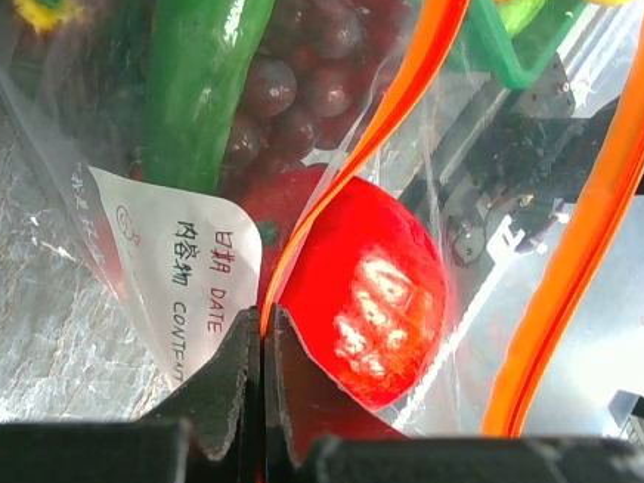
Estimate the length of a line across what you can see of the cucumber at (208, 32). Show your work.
Real size ~ 2.9 cm
Edge pixels: (154, 21), (259, 44)
Size in pixels = sqrt((259 - 154)**2 + (44 - 21)**2) = 107 px
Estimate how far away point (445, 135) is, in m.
0.447
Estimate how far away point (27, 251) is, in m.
0.284
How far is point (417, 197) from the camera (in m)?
0.441
